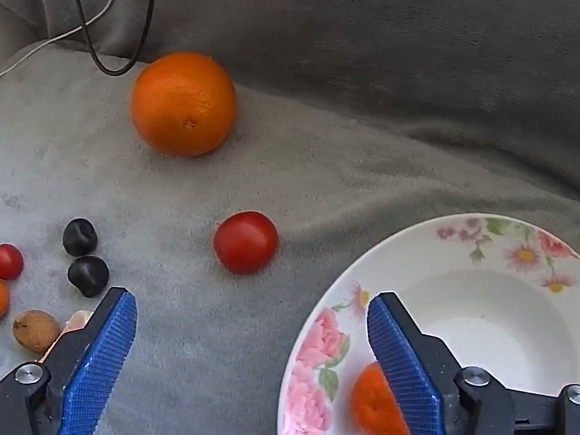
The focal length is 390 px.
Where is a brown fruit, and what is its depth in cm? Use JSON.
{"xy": [36, 327], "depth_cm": 19.6}
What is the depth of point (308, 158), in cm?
23.3
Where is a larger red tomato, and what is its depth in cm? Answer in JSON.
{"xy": [248, 236], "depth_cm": 19.4}
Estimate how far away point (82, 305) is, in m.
0.22
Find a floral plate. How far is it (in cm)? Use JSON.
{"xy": [516, 305], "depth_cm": 16.1}
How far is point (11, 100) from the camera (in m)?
0.32
